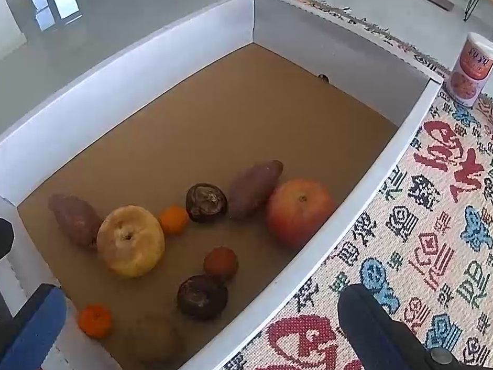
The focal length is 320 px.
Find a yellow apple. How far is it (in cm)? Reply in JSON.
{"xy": [131, 240], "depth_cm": 27.7}
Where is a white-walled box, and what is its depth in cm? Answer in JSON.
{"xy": [111, 78], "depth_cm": 35.8}
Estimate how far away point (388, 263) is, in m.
0.29
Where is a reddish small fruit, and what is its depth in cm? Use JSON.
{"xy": [221, 262], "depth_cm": 28.6}
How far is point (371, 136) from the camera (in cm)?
37.0
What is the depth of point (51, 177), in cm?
38.6
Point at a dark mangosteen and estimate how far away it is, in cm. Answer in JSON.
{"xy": [206, 202], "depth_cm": 31.7}
